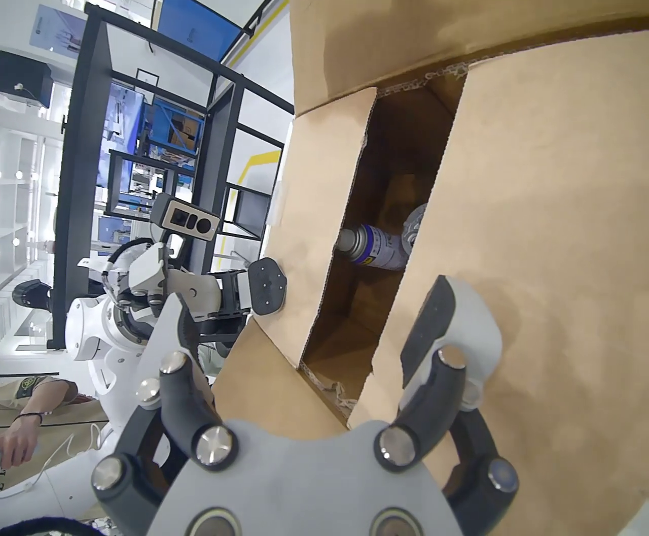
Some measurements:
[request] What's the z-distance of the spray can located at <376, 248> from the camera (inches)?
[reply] Roughly 9.9in from the viewpoint.
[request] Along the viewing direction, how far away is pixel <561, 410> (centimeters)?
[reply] 8.1cm or so.
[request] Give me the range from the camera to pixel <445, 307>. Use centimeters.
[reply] Depth: 8.4cm.
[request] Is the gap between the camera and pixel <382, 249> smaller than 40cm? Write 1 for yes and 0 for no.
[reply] 1
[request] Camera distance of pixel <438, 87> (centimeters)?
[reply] Approximately 15.5cm.
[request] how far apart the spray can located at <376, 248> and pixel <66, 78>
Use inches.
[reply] I get 146.4in.
